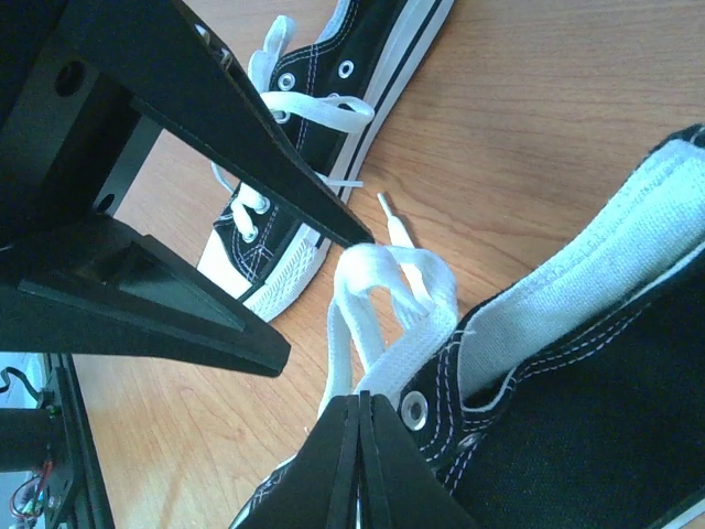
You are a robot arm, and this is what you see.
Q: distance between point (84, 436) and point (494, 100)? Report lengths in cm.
roughly 47.2 cm

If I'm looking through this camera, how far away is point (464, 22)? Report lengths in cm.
roughly 22.0 cm

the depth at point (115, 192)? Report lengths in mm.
roughly 137 mm

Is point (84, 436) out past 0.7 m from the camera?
no

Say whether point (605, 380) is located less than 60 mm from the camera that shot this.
no

